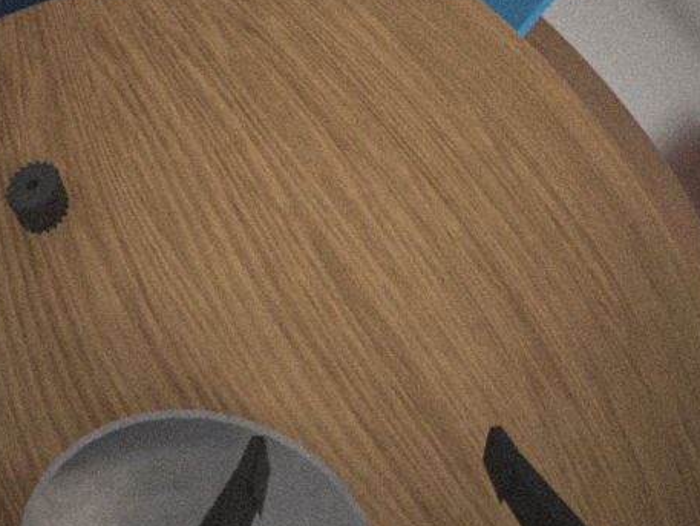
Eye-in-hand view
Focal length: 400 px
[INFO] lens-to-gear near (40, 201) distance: 0.140 meters.
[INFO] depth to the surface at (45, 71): 0.193 meters.
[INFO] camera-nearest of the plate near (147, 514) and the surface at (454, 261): The plate near (147, 514).
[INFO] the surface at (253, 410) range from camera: 0.159 meters.
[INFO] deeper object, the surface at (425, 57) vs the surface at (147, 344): The surface at (425, 57).
